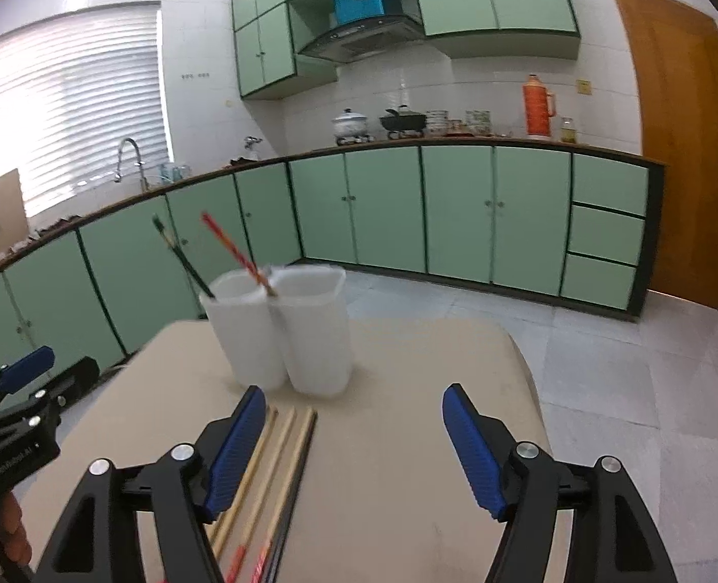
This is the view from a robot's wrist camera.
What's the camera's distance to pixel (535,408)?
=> Approximately 0.26 m.
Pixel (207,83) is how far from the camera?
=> 1.72 m from the camera.
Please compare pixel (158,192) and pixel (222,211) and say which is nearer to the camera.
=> Pixel (158,192) is closer to the camera.
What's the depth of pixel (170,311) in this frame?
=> Roughly 1.38 m.
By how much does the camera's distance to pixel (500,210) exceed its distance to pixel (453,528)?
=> By about 1.13 m.
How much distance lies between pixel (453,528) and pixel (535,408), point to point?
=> About 0.15 m, straight-line.
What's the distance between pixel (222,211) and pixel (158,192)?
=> Looks like 0.40 m.
